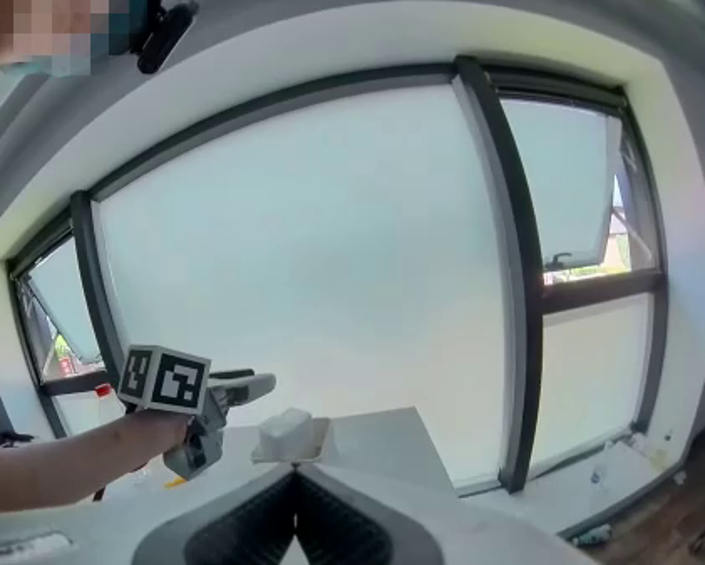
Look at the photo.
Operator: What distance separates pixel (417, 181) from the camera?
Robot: roughly 88.8 cm
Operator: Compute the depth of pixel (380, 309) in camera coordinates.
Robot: roughly 88.7 cm
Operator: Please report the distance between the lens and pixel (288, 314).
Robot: roughly 87.3 cm
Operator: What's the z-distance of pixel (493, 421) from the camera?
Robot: roughly 91.1 cm
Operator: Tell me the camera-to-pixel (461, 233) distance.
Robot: roughly 89.6 cm
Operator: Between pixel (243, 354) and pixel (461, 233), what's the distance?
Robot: roughly 90.1 cm
